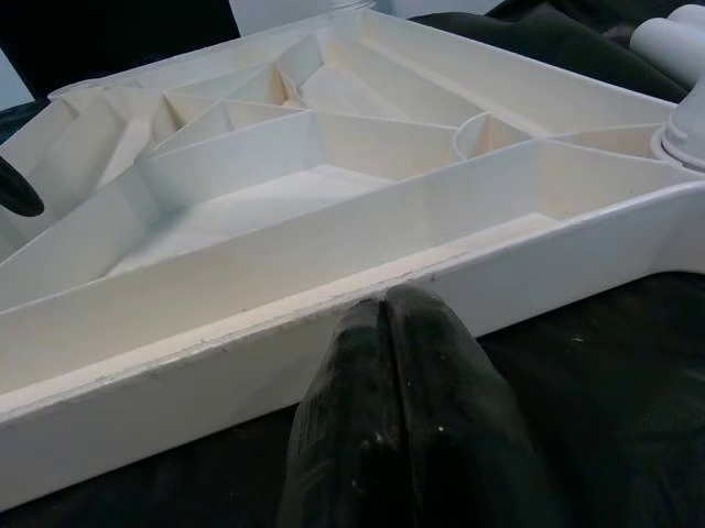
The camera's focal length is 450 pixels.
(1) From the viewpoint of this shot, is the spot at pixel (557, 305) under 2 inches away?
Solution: nope
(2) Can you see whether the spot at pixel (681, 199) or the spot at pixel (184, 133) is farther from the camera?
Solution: spot at pixel (184, 133)
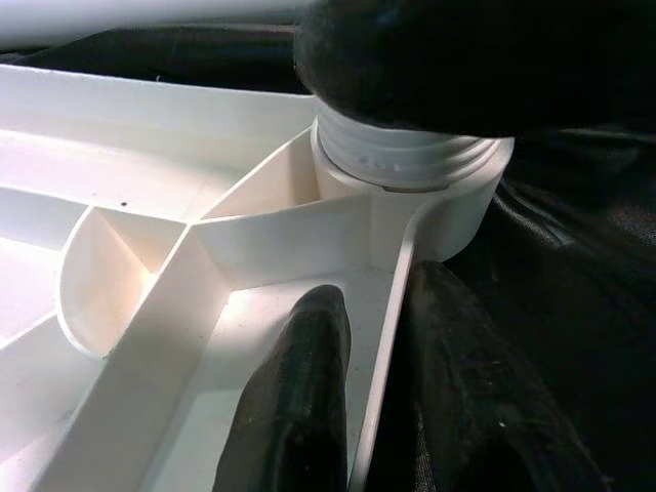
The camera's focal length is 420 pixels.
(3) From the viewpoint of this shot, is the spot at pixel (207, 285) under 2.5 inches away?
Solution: nope
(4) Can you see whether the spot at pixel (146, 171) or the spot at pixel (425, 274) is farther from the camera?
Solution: spot at pixel (146, 171)
